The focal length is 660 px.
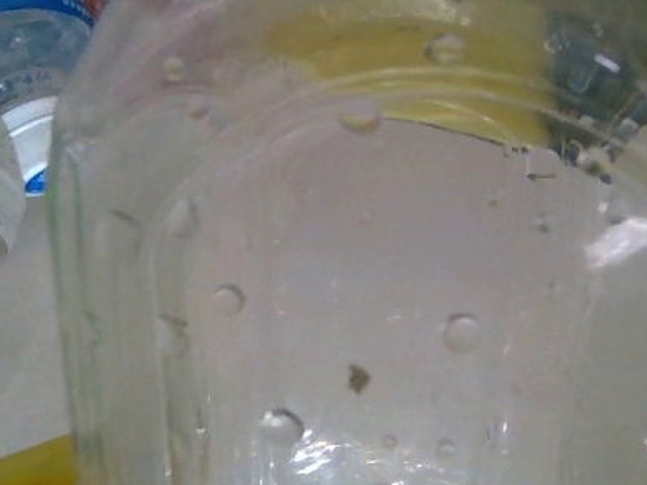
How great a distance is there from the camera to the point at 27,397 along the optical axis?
0.221 m

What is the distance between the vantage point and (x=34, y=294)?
0.233 meters

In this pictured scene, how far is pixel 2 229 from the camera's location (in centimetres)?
19.7

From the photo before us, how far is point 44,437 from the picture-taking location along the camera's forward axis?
220 millimetres

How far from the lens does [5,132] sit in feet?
0.672
